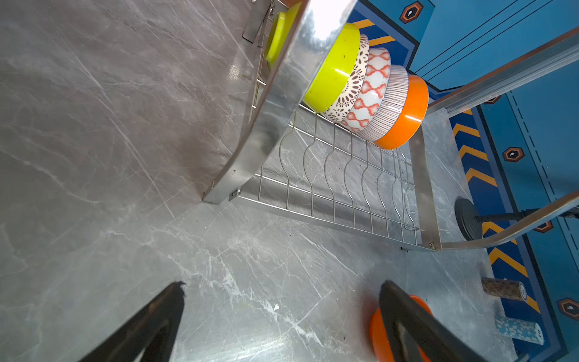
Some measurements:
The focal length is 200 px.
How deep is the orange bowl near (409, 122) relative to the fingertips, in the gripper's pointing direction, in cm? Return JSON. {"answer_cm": 23.9}
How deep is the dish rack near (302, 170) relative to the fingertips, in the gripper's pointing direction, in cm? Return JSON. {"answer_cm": 23.3}
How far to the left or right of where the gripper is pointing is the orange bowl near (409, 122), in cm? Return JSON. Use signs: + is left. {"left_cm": -18.6}
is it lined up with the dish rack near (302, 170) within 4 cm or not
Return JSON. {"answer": false}
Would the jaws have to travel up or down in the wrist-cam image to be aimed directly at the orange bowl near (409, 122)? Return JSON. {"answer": "up"}
